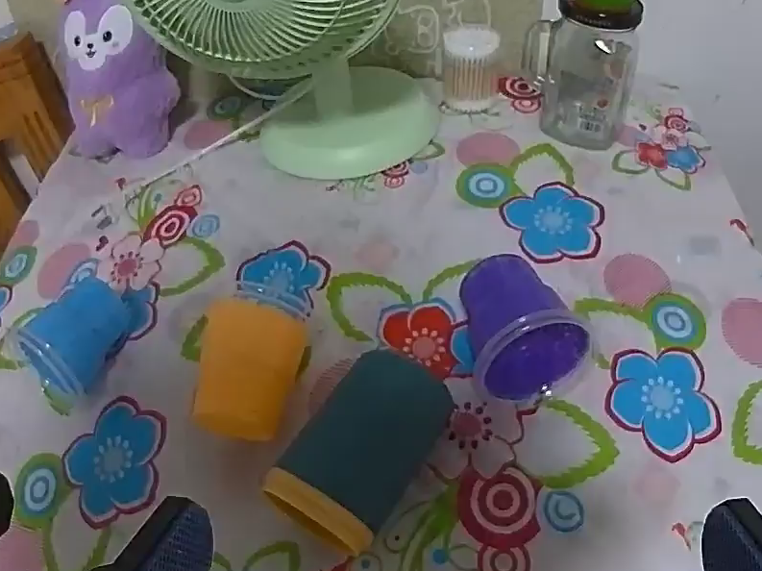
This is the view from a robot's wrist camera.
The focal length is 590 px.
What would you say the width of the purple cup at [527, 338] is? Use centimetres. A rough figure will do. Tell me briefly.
Maybe 6 centimeters.

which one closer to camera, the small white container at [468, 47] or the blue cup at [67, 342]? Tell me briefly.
The blue cup, it seems.

